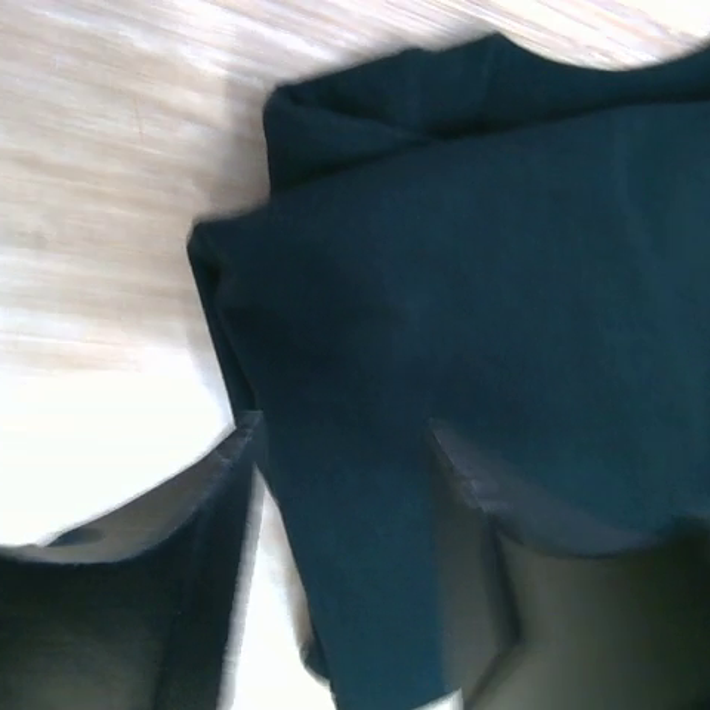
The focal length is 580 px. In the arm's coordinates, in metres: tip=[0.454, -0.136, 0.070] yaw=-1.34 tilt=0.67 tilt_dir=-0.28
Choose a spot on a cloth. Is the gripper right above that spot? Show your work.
Cloth: at (562, 262)
Spot straight below the gripper: (305, 384)
Error right in the image ≈ 0.092 m
Error up in the image ≈ 0.034 m
Image right, in the arm's axes = (cos(yaw), sin(yaw)) = (cos(-1.34), sin(-1.34)) = (0.229, -0.973)
Image up, in the arm's axes = (-sin(yaw), cos(yaw)) = (0.973, 0.229)
Move = error right × image right + error up × image up = 0.092 × (0.229, -0.973) + 0.034 × (0.973, 0.229) = (0.054, -0.082) m
New position = tip + move = (0.454, -0.136) + (0.054, -0.082) = (0.508, -0.218) m
Length of the move = √(0.054² + (-0.082)²) = 0.098 m
Lined up (within 0.02 m)? 0.098 ≥ 0.02, so no
